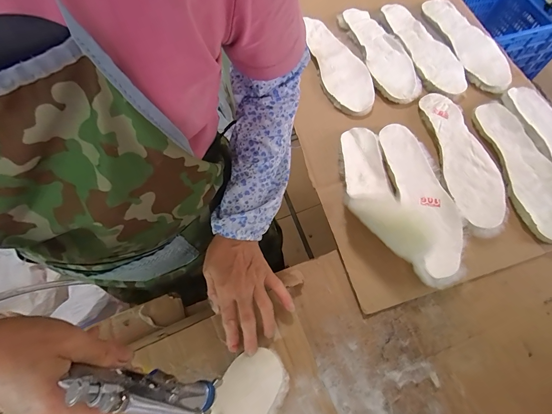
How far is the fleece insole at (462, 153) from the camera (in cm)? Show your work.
Edge pixels: (424, 96), (500, 226)
Real span ≈ 26.9 cm
Span in the image = sqrt((500 - 424)^2 + (226 - 96)^2) = 151 px
Focal length ≈ 290 px
Depth = focal length * real span / span in the image = 290 * 26.9 / 151 = 51.7 cm
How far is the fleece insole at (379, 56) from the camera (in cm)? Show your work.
Edge pixels: (353, 8), (411, 102)
Real span ≈ 23.5 cm
Span in the image = sqrt((411 - 353)^2 + (102 - 8)^2) = 110 px
Depth = focal length * real span / span in the image = 290 * 23.5 / 110 = 62.0 cm
